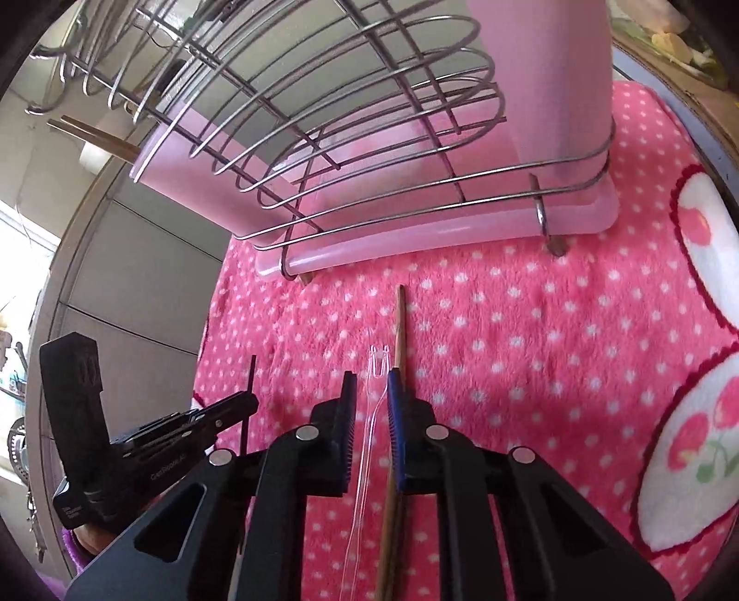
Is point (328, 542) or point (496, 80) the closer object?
point (496, 80)

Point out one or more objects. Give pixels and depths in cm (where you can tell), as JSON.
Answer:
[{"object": "clear plastic fork", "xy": [378, 364]}, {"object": "wooden chopstick", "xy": [400, 323], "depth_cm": 17.3}]

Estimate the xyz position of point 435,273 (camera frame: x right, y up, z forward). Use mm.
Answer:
(41, 20, 176)

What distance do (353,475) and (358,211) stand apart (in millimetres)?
167

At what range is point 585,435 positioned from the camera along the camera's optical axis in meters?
0.099

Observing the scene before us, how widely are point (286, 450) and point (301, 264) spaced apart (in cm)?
14.8

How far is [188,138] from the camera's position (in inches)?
3.89

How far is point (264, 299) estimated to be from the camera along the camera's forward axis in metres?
0.258

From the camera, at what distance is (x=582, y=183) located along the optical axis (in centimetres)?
9.9

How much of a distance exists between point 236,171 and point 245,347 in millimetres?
173

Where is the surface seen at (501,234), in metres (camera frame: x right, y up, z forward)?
(0.066, 0.036, 0.131)

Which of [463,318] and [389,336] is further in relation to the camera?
[389,336]

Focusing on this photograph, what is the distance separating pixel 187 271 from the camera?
0.817 meters

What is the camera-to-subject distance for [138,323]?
2.091 ft

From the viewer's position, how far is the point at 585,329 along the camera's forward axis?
0.383ft

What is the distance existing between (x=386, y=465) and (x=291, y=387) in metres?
0.094

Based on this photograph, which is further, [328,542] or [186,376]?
[186,376]

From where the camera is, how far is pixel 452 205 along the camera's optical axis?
0.444ft
